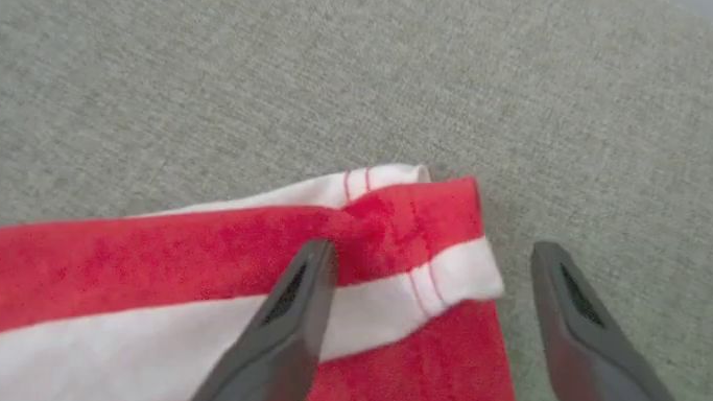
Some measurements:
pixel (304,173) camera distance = 14.3 centimeters.
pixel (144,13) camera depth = 16.1 centimeters.
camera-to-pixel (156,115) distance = 15.1 centimeters.
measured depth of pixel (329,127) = 14.5 centimeters.
